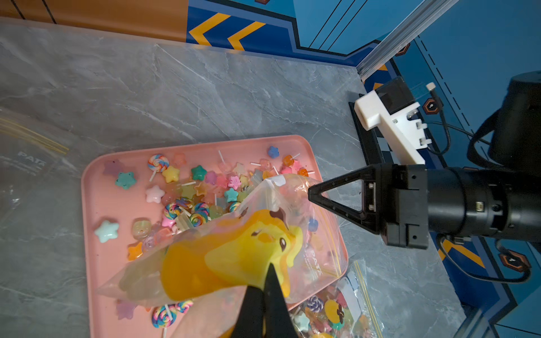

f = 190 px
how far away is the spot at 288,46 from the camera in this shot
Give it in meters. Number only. 0.498
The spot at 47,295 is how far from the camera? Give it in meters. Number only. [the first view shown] 0.202
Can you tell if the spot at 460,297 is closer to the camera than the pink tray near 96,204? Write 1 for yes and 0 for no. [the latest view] 0
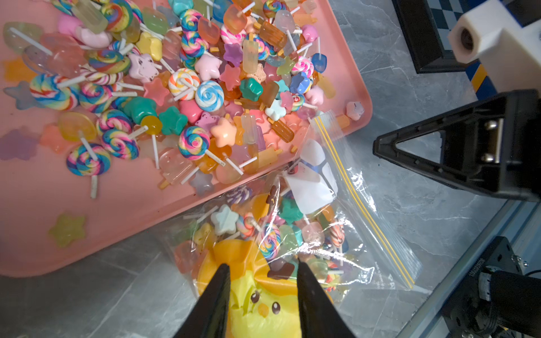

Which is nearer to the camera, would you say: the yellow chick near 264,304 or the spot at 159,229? yellow chick near 264,304
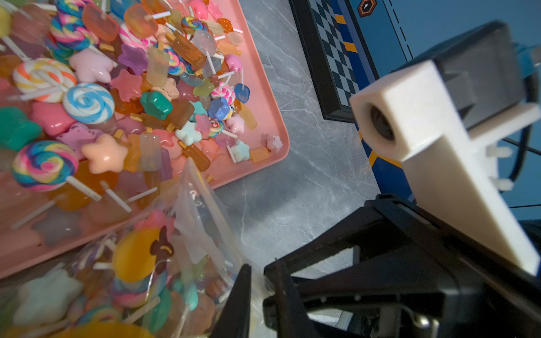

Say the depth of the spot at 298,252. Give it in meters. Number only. 0.120
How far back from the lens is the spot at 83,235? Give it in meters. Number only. 0.120
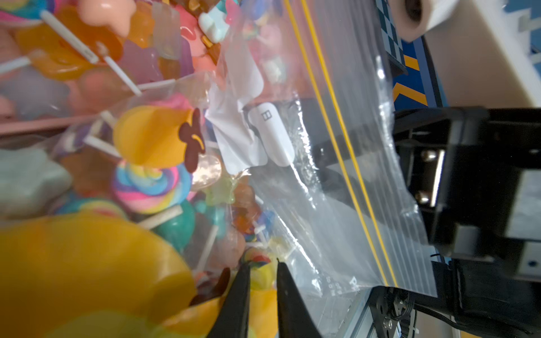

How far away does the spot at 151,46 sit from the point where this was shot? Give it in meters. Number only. 0.100
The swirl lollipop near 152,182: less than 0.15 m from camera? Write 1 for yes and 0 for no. 1
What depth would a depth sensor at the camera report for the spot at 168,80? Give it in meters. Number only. 0.106
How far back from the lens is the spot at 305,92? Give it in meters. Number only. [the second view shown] 0.223
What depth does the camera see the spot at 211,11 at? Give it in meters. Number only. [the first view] 0.364
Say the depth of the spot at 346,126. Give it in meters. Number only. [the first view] 0.508
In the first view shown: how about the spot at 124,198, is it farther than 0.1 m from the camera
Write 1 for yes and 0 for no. 1
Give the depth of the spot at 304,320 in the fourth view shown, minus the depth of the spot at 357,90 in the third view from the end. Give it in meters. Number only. -0.199
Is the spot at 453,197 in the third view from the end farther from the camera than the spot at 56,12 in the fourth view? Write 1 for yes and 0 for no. 1
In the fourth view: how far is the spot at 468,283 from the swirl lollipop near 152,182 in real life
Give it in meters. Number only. 0.362
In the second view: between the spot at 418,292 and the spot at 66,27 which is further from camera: spot at 418,292
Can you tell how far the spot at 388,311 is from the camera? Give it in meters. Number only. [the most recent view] 0.267
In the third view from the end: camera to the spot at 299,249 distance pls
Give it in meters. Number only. 0.157
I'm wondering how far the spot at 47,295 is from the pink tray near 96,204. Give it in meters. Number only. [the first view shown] 0.093
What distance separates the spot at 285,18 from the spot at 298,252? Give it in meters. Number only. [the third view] 0.443
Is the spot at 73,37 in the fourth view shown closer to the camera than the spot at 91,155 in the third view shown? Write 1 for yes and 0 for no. 1
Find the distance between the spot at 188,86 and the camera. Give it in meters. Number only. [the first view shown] 0.352
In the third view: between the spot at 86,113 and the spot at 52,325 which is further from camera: spot at 86,113
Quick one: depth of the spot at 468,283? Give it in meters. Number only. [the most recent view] 0.235
